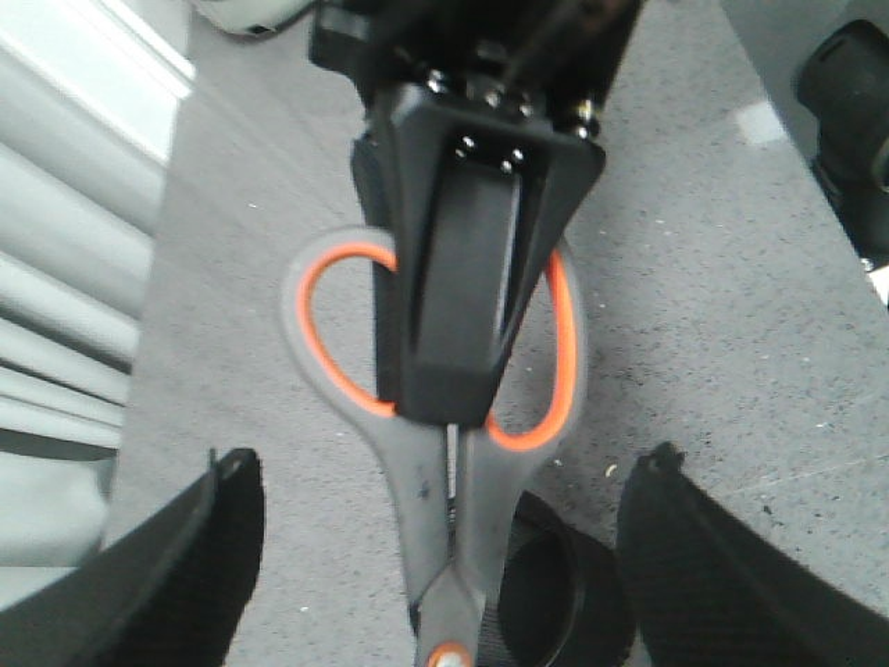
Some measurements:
Depth of the scissors from the viewer?
[a] 16.9cm
[b] 41.2cm
[c] 26.4cm
[a] 16.9cm
Where does the scissors sit laterally compared with the fingertips in cm?
Right 0.3cm
From the hand camera, give the scissors's vertical offset from the gripper centerline.
[a] up 4.5cm
[b] down 4.5cm
[b] down 4.5cm
